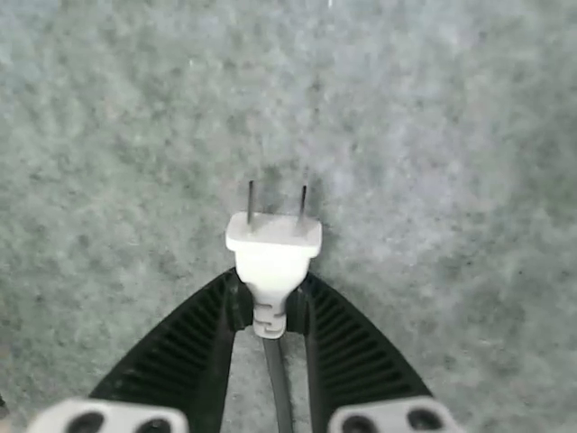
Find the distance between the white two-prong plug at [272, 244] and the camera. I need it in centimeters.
Seen from the camera, the white two-prong plug at [272, 244] lies at a depth of 10.9 centimeters.
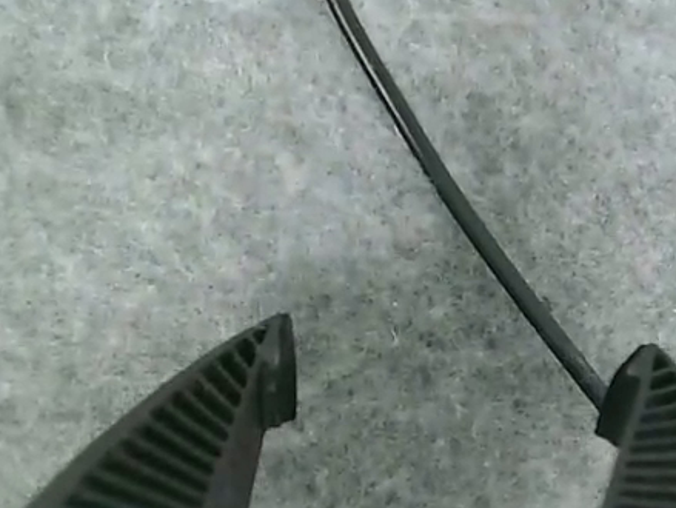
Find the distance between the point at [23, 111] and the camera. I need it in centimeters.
Seen from the camera, the point at [23, 111] lies at a depth of 15.5 centimeters.
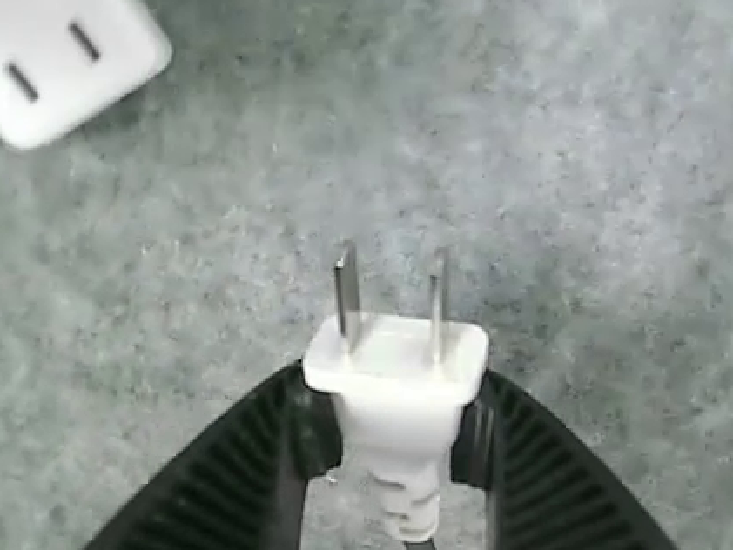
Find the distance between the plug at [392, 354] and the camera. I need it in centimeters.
Seen from the camera, the plug at [392, 354] lies at a depth of 12.1 centimeters.
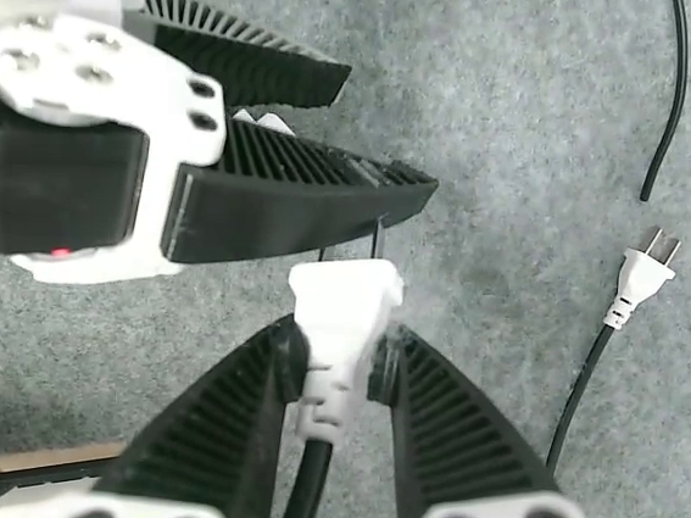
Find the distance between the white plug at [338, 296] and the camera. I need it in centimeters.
Seen from the camera, the white plug at [338, 296] lies at a depth of 12.4 centimeters.
